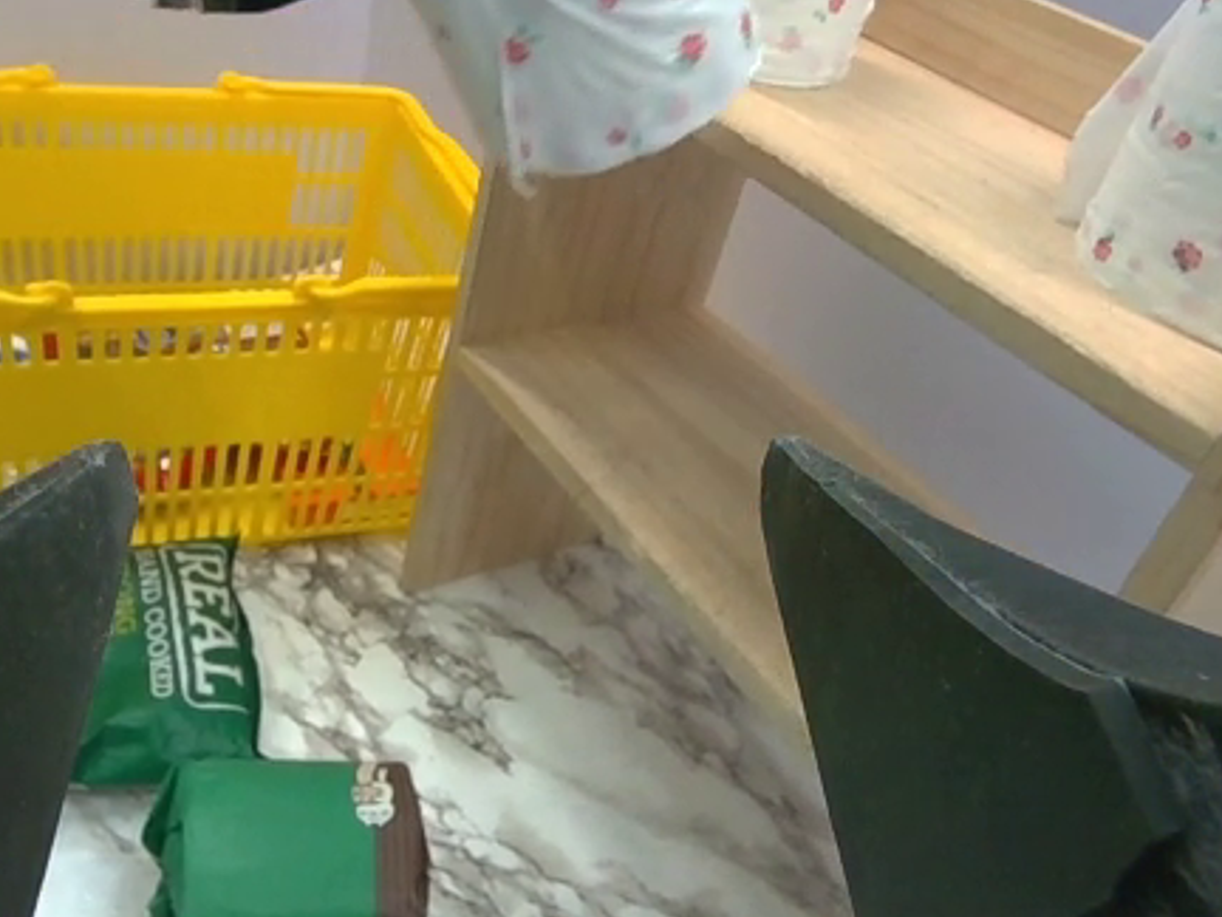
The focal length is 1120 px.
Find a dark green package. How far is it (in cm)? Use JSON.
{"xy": [292, 864], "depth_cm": 49.9}
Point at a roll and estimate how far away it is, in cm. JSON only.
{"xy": [595, 43], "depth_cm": 33.9}
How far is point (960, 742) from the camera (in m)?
0.087
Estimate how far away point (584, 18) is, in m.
0.333
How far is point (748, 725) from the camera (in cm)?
74.3
